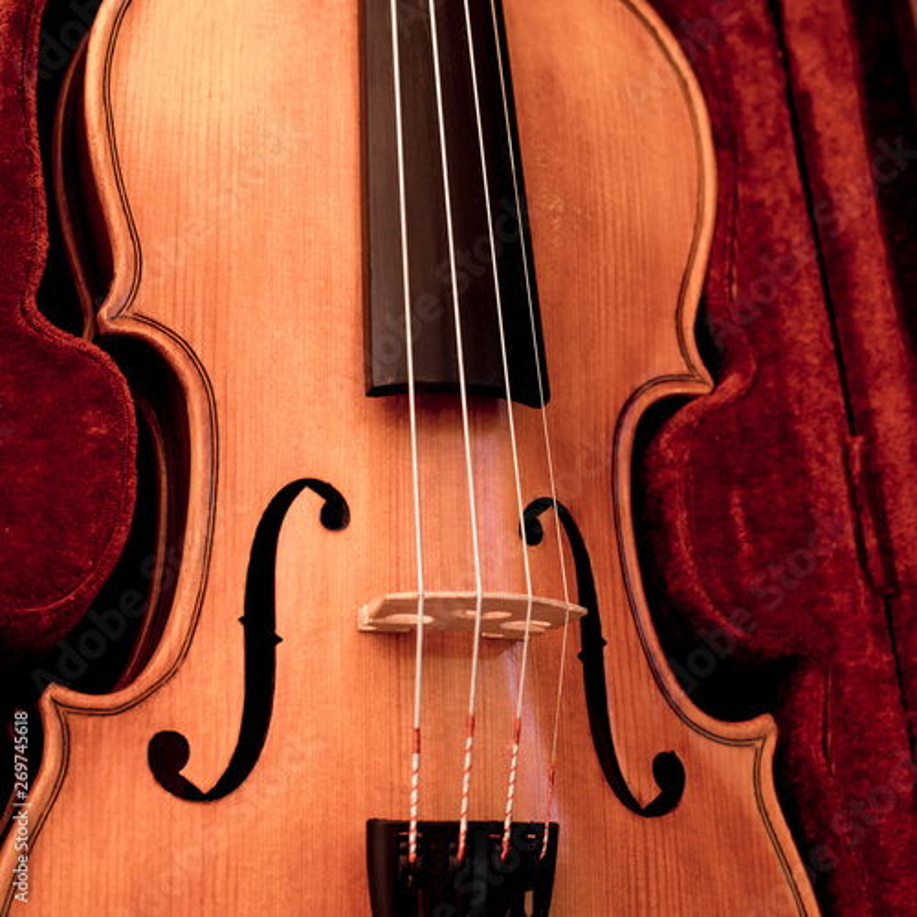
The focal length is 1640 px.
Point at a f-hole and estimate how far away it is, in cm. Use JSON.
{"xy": [254, 650], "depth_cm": 36.7}
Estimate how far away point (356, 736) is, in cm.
36.3
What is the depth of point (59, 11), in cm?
47.3
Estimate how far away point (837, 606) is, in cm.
48.0
